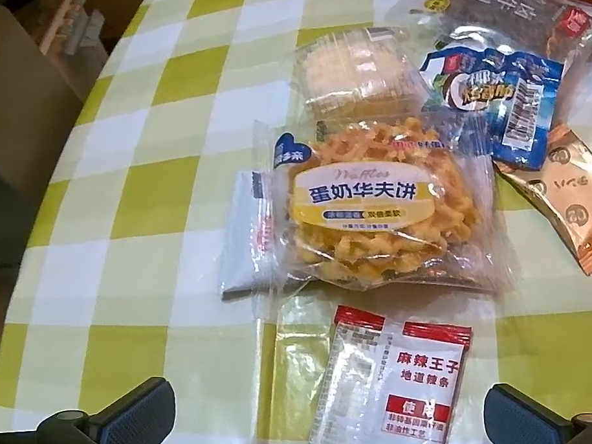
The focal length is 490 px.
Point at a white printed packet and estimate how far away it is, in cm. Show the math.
Location: (385, 400)
Endpoints: (316, 409), (444, 438)
Apparent span = sqrt((444 - 316)^2 + (438 - 409)^2) = 131 px
Actual span: about 5.8 cm
Distance = focal length * actual span / apparent span = 490 * 5.8 / 131 = 21.7 cm
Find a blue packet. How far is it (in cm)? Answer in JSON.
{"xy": [512, 91], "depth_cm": 23.5}
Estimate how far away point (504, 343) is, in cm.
21.0
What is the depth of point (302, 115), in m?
0.285
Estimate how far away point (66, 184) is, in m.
0.317
